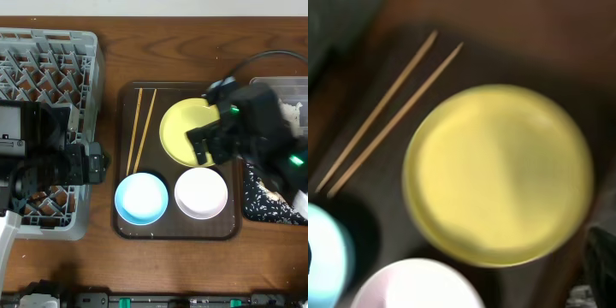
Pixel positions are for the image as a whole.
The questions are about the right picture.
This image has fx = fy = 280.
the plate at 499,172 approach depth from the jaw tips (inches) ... 8
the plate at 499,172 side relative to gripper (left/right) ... right
